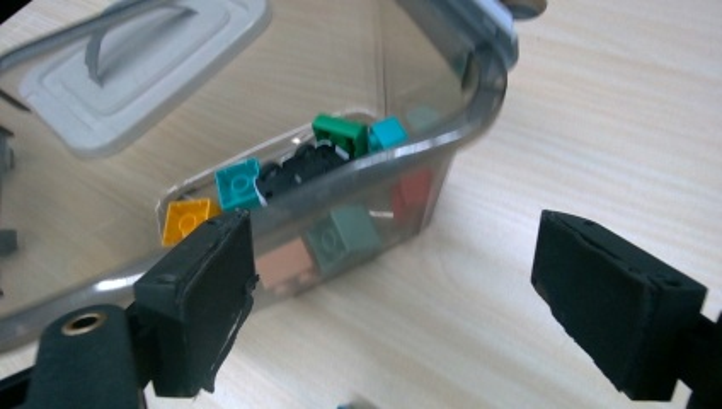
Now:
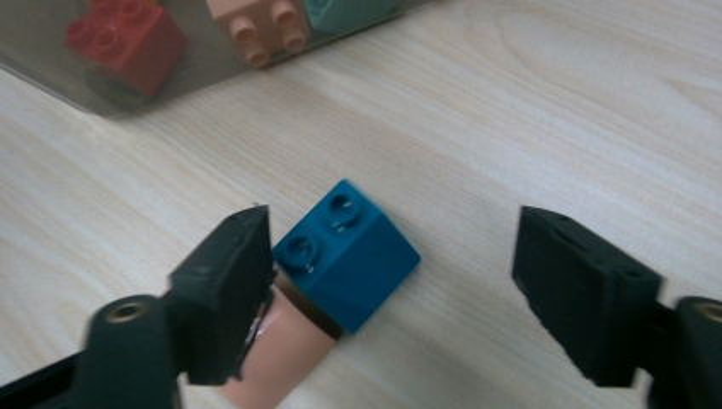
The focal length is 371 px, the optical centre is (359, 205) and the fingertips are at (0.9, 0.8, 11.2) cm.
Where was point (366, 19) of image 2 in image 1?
[359, 260]
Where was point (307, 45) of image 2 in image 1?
[321, 279]
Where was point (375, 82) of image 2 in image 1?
[363, 302]
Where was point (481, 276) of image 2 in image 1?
out of view
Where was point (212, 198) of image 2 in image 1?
[263, 392]
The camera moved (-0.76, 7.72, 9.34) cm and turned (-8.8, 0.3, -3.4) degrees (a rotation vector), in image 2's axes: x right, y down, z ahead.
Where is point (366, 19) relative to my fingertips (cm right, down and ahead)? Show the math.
Match in image 1: (359, 260)
Lens distortion: small
Corrected for the turn = (359, 260) rotated by (8.8, -0.3, 3.4) degrees = (356, 203)
Shift in y = 203 - 19 = 184 px
Pixels from centre = 203 - 205 = -2 px
Depth = (focal length * move down - pixels from centre * move ahead) / shift = (371 * 7.72 - (-2) * 9.34) / 184 = (2864.12 - (-18.68)) / 184 = 2882.8 / 184 = 15.7 cm
Right of the camera = (x - centre x) * depth / focal length = (366 - 359) * 15.7 / 371 = 0.3 cm
Down from the camera = (y - centre y) * depth / focal length = (19 - 205) * 15.7 / 371 = -7.9 cm
Offset = (right, down, depth) - fingertips = (0.3, -7.9, 15.7) - (0.9, 0.8, 11.2) = (-0.6, -8.7, 4.5) cm
Would the fingertips close on that exact spot? no
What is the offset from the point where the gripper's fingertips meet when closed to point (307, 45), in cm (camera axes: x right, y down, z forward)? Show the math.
Match in image 1: (321, 279)
Lens distortion: small
Corrected for the turn = (321, 279) rotated by (8.8, -0.3, 3.4) degrees = (317, 219)
Shift in y = 219 - 45 = 174 px
Pixels from centre = 219 - 205 = 14 px
Depth = (focal length * move down - pixels from centre * move ahead) / shift = (371 * 7.72 - 14 * 9.34) / 174 = (2864.12 - 130.76) / 174 = 2733.36 / 174 = 15.7 cm
Right of the camera = (x - centre x) * depth / focal length = (307 - 359) * 15.7 / 371 = -2.2 cm
Down from the camera = (y - centre y) * depth / focal length = (45 - 205) * 15.7 / 371 = -6.8 cm
Offset = (right, down, depth) - fingertips = (-2.2, -6.8, 15.7) - (0.9, 0.8, 11.2) = (-3.1, -7.6, 4.5) cm
Would the fingertips close on that exact spot? no
